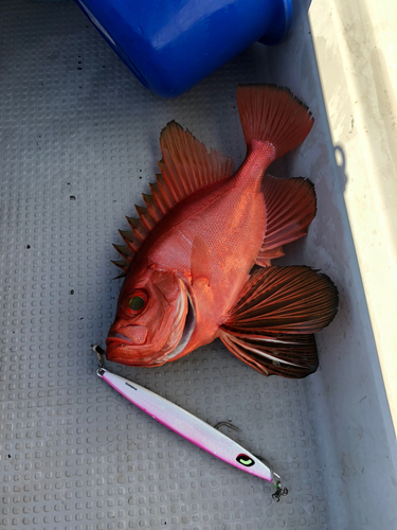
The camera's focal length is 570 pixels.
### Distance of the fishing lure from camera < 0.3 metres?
no

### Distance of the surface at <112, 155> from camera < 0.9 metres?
yes

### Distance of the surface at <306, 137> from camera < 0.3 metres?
no

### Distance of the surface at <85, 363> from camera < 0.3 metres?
no

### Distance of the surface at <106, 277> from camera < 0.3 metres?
no

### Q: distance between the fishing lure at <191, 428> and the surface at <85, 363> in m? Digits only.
0.111

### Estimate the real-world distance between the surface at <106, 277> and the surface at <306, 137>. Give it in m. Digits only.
0.222

